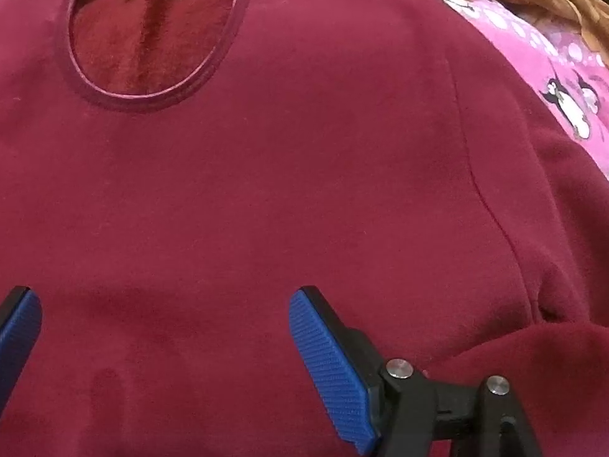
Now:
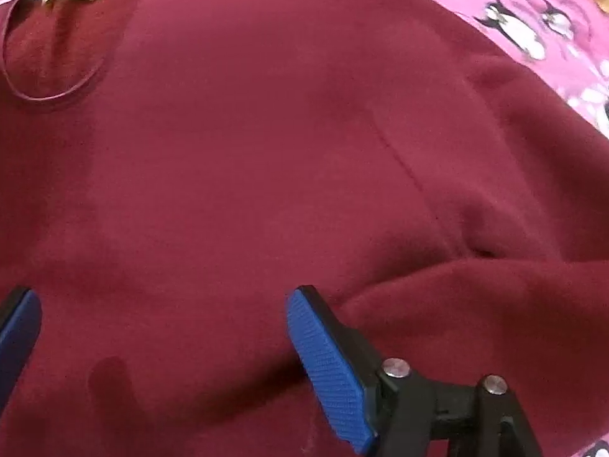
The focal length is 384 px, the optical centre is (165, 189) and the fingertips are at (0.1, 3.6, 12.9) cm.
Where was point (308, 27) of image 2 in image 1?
[423, 77]
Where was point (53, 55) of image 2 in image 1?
[140, 47]
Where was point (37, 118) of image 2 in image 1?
[114, 117]
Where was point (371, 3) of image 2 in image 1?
[472, 64]
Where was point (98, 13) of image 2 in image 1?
[191, 11]
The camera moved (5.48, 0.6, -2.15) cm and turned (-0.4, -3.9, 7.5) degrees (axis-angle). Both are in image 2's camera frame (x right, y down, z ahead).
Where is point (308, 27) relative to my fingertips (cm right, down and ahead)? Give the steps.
In image 1: (423, 77)
Lens distortion: too large to triangulate
Depth ≈ 15.5 cm
Right of the camera ≈ 6.5 cm
Down from the camera ≈ -7.4 cm
From the fingertips = (right, down, depth) - fingertips = (6.5, -7.4, 15.5) - (0.1, 3.6, 12.9) = (6.4, -11.0, 2.6) cm
Would the fingertips close on that exact spot? no
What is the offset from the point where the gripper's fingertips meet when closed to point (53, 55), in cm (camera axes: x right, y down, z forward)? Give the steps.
In image 1: (140, 47)
Lens distortion: large, but it mostly cancels out here
Corrected for the turn = (140, 47) rotated by (0.4, 3.9, -7.5) degrees = (148, 47)
Shift in x = 148 - 53 = 95 px
Pixels from centre = 148 - 165 = -17 px
Depth = (focal length * move right - pixels from centre * move ahead) / shift = (384 * 5.48 - (-17) * (-2.15)) / 95 = (2104.32 - 36.55) / 95 = 2067.77 / 95 = 21.8 cm
Right of the camera ≈ -6.9 cm
Down from the camera ≈ -8.2 cm
From the fingertips = (right, down, depth) - fingertips = (-6.9, -8.2, 21.8) - (0.1, 3.6, 12.9) = (-7.0, -11.8, 8.9) cm
Would the fingertips close on that exact spot? no
